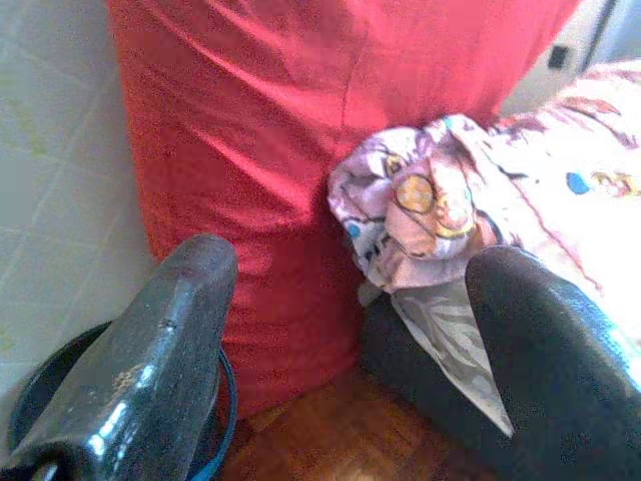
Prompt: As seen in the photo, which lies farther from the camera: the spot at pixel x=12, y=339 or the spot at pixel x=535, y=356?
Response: spot at pixel x=12, y=339

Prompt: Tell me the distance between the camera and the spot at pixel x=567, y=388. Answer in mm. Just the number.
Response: 64

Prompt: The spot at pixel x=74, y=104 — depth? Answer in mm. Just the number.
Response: 546

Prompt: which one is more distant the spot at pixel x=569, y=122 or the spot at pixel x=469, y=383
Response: spot at pixel x=569, y=122

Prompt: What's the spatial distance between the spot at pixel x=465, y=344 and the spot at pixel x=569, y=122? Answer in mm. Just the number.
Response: 708

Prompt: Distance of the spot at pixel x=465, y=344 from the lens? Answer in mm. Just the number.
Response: 680

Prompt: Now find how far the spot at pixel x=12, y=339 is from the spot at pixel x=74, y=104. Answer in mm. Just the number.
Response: 372

